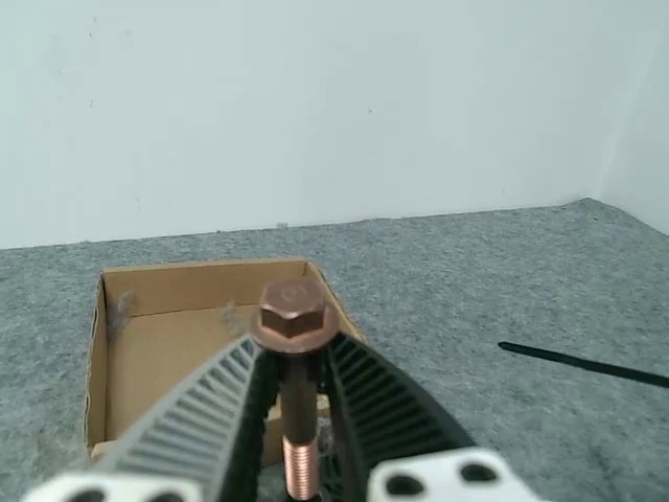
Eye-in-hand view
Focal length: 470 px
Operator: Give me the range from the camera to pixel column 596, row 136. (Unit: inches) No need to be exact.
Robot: 28
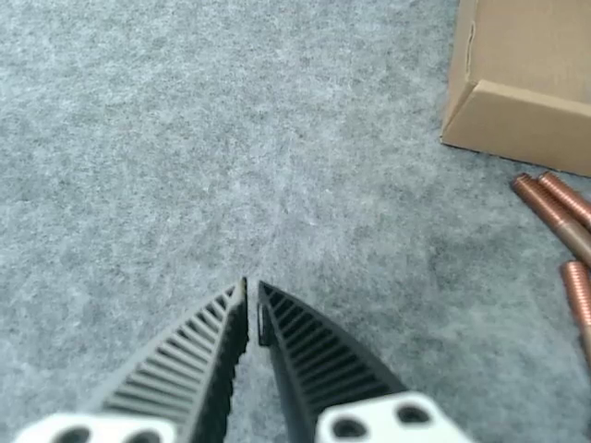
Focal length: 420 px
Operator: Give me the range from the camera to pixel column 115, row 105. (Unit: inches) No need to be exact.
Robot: 9
